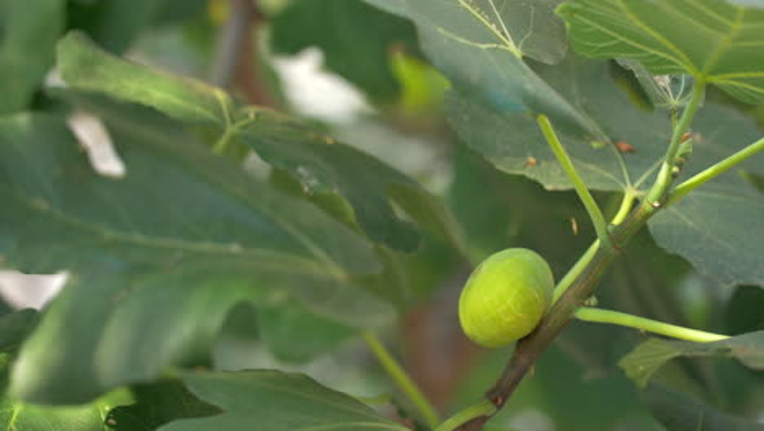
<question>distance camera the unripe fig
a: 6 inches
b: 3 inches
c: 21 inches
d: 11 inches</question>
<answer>c: 21 inches</answer>
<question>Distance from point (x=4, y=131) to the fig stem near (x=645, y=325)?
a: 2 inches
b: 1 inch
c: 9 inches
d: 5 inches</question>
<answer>c: 9 inches</answer>
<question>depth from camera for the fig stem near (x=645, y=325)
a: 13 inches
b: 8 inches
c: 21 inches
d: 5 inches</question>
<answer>c: 21 inches</answer>
